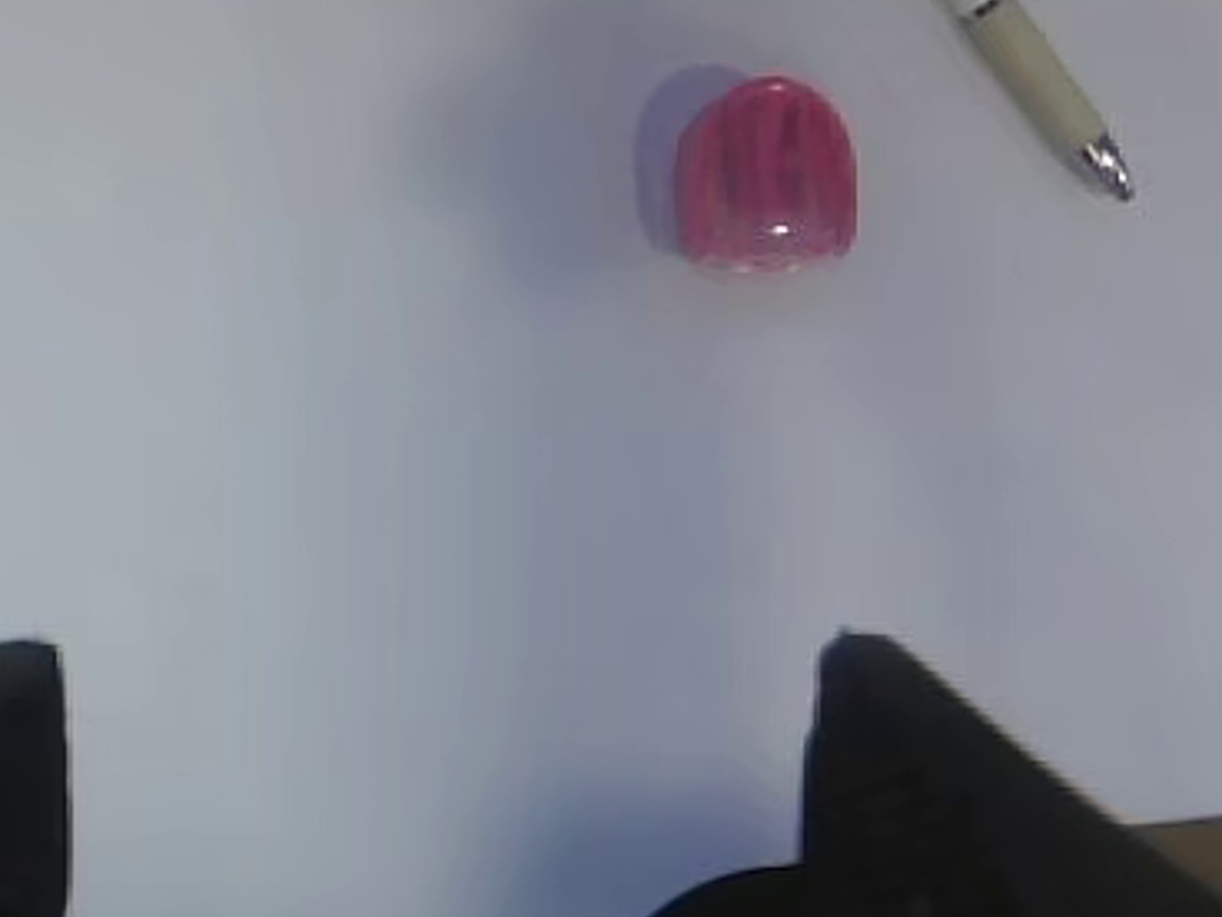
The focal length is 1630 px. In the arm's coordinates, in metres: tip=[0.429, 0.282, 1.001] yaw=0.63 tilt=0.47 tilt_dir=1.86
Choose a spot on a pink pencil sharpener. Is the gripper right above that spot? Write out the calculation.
Pink pencil sharpener: at (765, 171)
Where the gripper would land: (246, 550)
Error right in the picture ≈ 0.108 m
Error up in the picture ≈ 0.082 m
Picture right, in the arm's axes = (cos(yaw), sin(yaw)) = (cos(0.63), sin(0.63)) = (0.808, 0.589)
Picture up, in the arm's axes = (-sin(yaw), cos(yaw)) = (-0.589, 0.808)
Move = error right × picture right + error up × picture up = 0.108 × (0.808, 0.589) + 0.082 × (-0.589, 0.808) = (0.039, 0.130) m
Goal = tip + move = (0.429, 0.282) + (0.039, 0.130) = (0.468, 0.412) m
Distance to move = √(0.039² + 0.130²) = 0.136 m
Lined up (within 0.02 m)? 0.136 ≥ 0.02, so no
